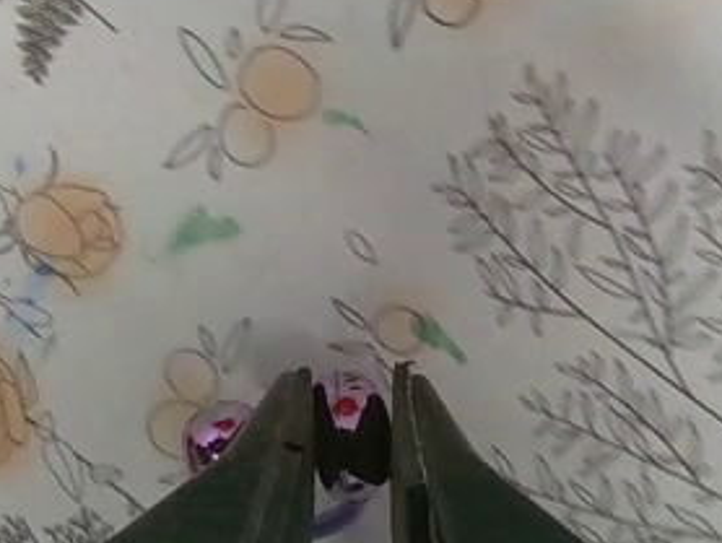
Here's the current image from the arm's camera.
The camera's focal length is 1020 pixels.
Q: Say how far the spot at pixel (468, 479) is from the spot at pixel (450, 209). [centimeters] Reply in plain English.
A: roughly 6.4 centimeters
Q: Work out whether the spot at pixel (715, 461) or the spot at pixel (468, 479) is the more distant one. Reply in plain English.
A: the spot at pixel (715, 461)
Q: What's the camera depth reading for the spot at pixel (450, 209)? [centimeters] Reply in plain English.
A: About 15.8 centimeters.
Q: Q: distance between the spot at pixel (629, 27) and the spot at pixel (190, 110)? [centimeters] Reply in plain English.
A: The distance is about 6.8 centimeters.
